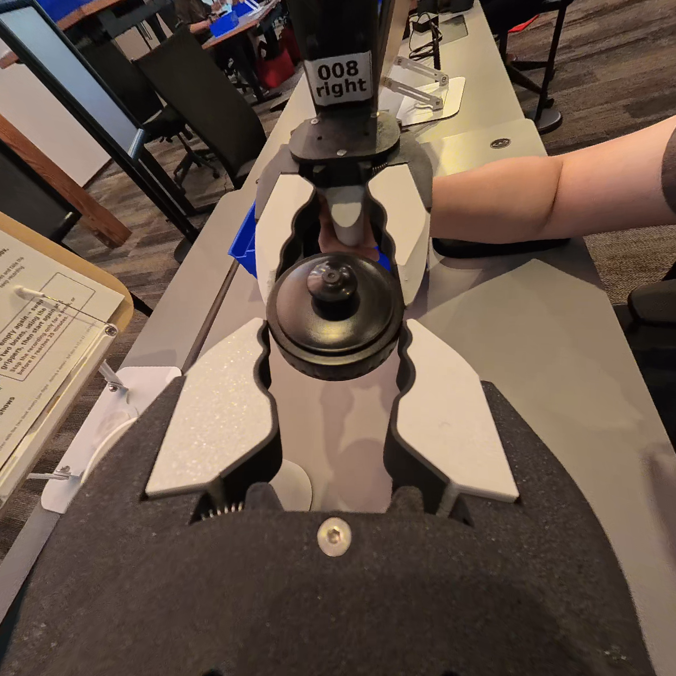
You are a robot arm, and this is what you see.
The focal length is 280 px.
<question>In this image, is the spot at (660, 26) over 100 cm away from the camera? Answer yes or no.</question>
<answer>Yes.</answer>
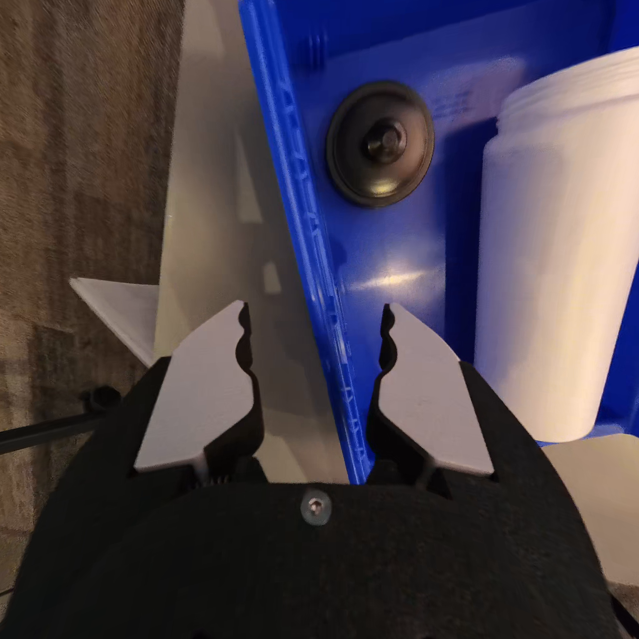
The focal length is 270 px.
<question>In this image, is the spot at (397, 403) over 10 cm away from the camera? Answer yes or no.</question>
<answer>No.</answer>
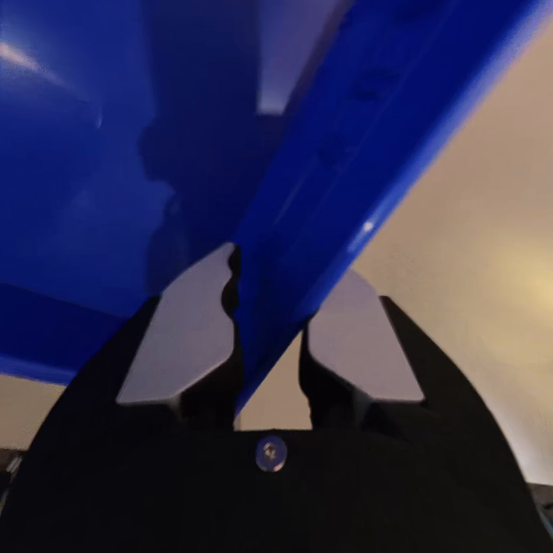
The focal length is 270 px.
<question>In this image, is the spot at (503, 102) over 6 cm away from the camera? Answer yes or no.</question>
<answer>Yes.</answer>
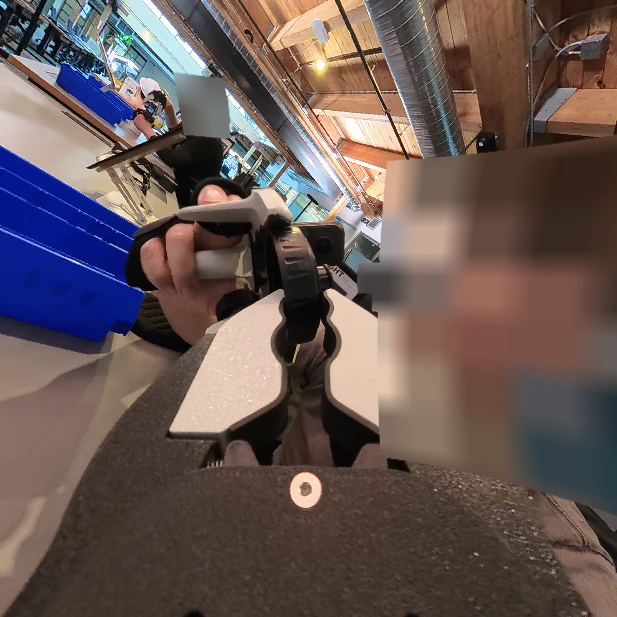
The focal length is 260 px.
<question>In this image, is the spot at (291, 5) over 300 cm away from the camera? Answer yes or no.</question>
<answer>Yes.</answer>
